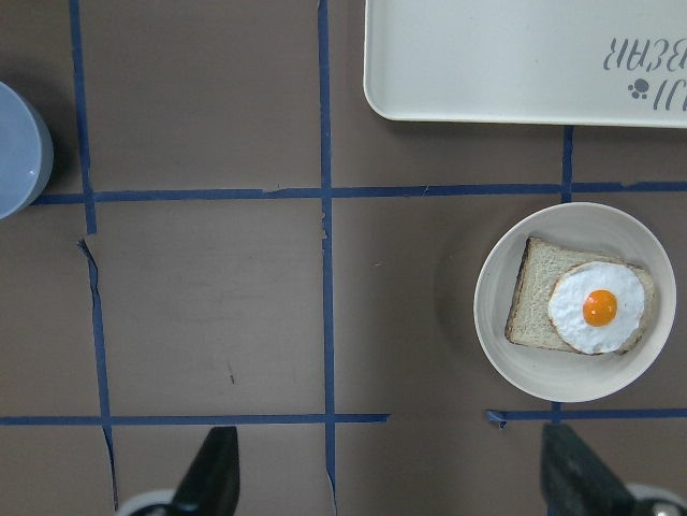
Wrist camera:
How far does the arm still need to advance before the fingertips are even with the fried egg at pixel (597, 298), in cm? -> 32.2 centimetres.
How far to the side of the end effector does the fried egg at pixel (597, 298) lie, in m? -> Right: 0.232 metres.
